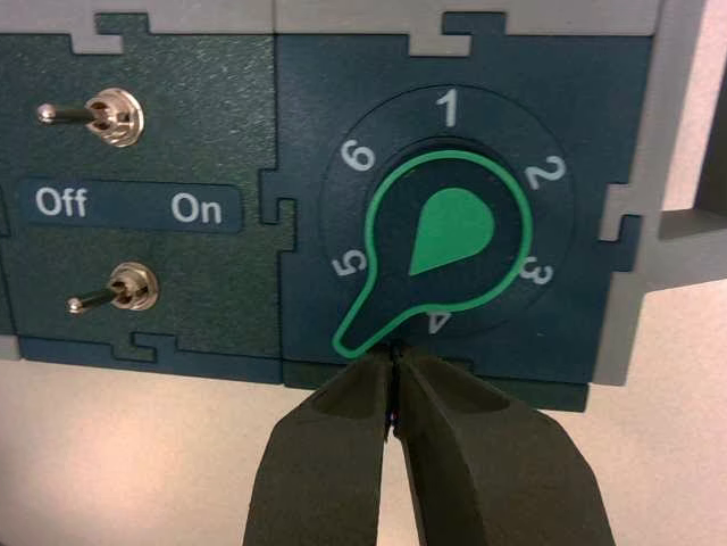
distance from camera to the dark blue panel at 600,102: 0.13 m
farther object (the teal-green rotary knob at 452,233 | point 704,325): point 704,325
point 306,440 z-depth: 0.08 m
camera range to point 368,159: 0.14 m
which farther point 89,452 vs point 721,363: point 89,452
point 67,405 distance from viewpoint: 0.29 m
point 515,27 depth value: 0.12 m
